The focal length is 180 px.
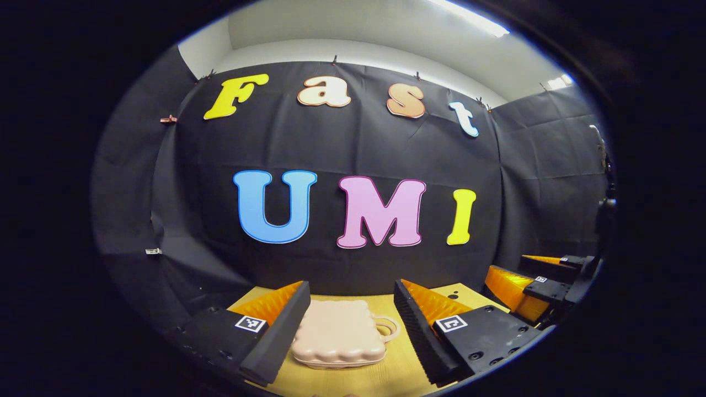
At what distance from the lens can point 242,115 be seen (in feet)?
2.05

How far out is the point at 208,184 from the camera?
0.60 m

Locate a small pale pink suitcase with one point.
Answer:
(338, 334)

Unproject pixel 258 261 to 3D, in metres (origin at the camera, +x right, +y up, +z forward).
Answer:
(-0.416, -0.304, 0.669)

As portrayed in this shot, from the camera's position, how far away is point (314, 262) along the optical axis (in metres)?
0.68

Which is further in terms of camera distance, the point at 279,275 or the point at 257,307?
the point at 279,275

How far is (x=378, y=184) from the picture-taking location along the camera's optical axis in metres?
0.68

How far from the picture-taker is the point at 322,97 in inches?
25.90

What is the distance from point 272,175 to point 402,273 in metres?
0.73

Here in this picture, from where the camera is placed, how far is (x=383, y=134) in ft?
2.23

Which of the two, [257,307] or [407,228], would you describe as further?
[407,228]

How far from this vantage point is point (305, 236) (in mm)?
667

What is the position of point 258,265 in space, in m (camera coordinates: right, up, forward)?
(-0.419, -0.327, 0.672)

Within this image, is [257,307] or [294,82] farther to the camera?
[294,82]

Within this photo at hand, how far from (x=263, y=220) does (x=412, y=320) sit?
0.67 metres

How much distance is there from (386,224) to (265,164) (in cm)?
55.6

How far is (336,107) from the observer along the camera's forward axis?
662 mm

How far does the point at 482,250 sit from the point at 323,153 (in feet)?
3.23

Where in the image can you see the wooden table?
[386, 375]
